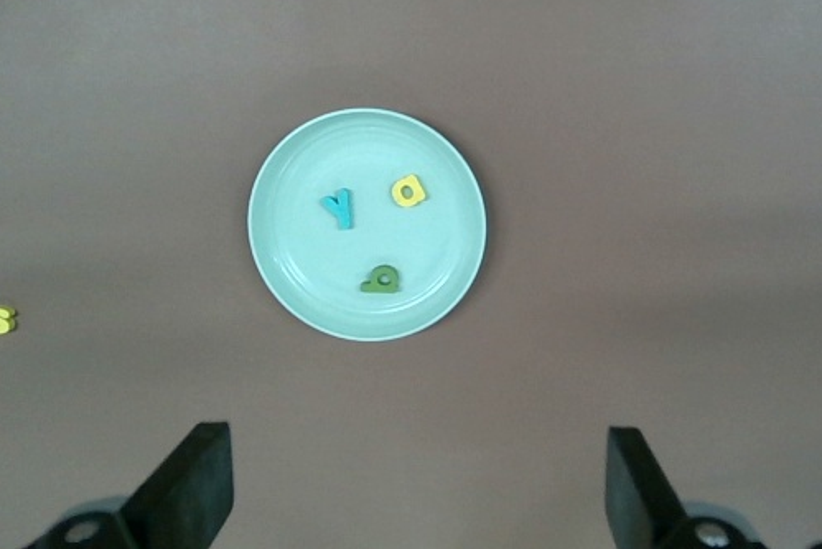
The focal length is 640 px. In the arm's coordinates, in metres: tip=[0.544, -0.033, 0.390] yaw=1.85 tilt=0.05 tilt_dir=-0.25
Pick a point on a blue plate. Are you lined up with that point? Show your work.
Blue plate: pixel (369, 262)
Going straight down, the gripper lands at: (461, 207)
Gap right in the image ≈ -0.080 m
Gap up in the image ≈ -0.050 m
Image right, in the arm's axes = (cos(yaw), sin(yaw)) = (cos(1.85), sin(1.85)) = (-0.276, 0.961)
Image up, in the arm's axes = (-sin(yaw), cos(yaw)) = (-0.961, -0.276)
Move = gap right · image right + gap up · image up = -0.080 · (-0.276, 0.961) + (-0.050) · (-0.961, -0.276) = (0.070, -0.063) m
Goal = tip + move = (0.544, -0.033) + (0.070, -0.063) = (0.614, -0.096) m
Distance to move = √(0.070² + (-0.063)²) = 0.094 m
Lined up (within 0.02 m)? 0.094 ≥ 0.02, so no
